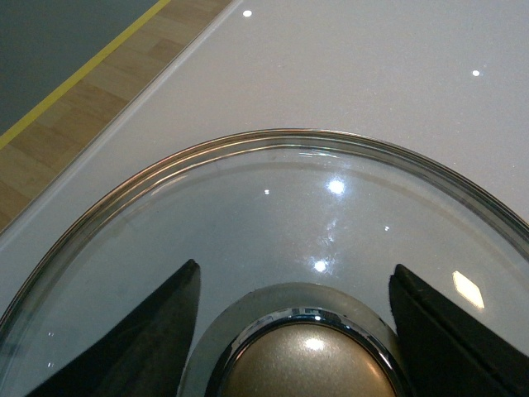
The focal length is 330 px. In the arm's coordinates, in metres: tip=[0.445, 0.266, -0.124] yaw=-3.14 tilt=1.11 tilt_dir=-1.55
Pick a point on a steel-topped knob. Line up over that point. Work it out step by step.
Steel-topped knob: pixel (306, 364)
Going straight down, the gripper lands at: (286, 313)
Offset right in the picture ≈ 0.000 m
Offset up in the picture ≈ -0.029 m
Picture right, in the arm's axes = (cos(yaw), sin(yaw)) = (cos(-3.14), sin(-3.14)) = (-1.000, -0.002)
Picture up, in the arm's axes = (-sin(yaw), cos(yaw)) = (0.002, -1.000)
Move = offset right × picture right + offset up × picture up = 0.000 × (-1.000, -0.002) + (-0.029) × (0.002, -1.000) = (0.000, 0.029) m
New position = tip + move = (0.445, 0.266) + (0.000, 0.029) = (0.445, 0.295) m
Distance to move = √(0.000² + 0.029²) = 0.029 m
Lined up before the move (within 0.02 m)? 0.029 ≥ 0.02, so no
